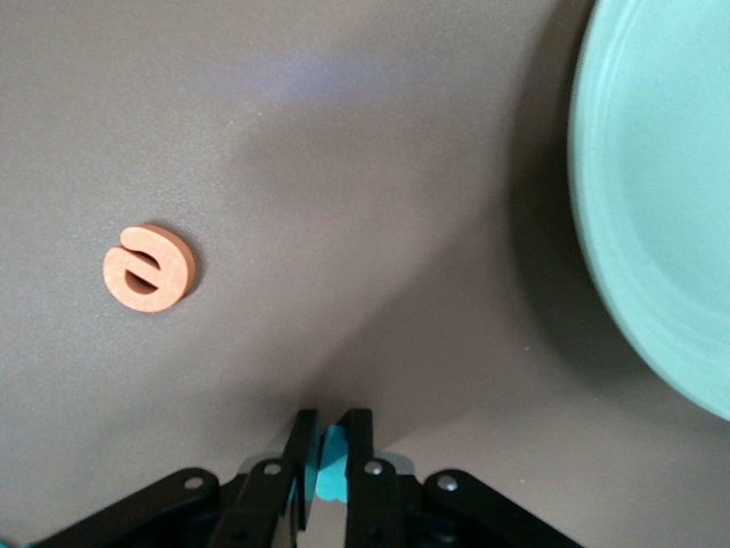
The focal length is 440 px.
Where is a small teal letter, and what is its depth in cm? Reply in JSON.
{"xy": [332, 462], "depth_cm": 15.1}
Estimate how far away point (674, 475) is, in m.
0.172
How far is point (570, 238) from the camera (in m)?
0.148
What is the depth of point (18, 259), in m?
0.139
